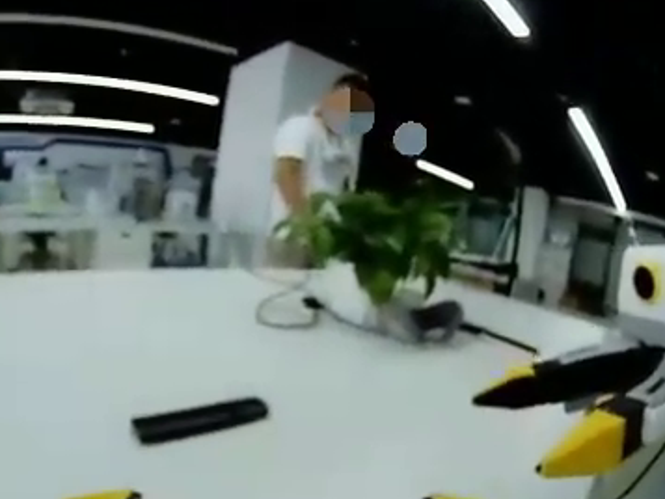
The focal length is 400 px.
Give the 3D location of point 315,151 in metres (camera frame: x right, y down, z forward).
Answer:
(-0.066, -0.423, 1.673)

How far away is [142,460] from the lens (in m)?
0.279

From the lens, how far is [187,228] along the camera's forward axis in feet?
10.122

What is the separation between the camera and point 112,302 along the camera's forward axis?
2.393 ft

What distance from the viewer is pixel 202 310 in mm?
778

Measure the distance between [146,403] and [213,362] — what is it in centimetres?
15.5

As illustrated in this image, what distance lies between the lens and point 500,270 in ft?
6.520

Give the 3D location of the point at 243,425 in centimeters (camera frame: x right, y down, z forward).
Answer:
(-9.1, 18.3, 37.6)

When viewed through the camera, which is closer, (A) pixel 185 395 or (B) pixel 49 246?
(A) pixel 185 395

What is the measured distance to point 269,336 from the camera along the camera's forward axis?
68.5 cm

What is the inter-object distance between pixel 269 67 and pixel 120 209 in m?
1.892

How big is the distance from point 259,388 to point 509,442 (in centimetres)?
32.4

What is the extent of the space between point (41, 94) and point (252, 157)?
2.492 metres

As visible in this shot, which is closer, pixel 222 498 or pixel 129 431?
pixel 222 498

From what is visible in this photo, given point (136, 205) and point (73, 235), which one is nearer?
point (73, 235)

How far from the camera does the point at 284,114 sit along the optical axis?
3.172 metres

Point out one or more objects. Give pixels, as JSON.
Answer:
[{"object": "cable", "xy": [282, 311]}]

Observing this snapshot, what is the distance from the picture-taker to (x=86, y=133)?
349.7cm
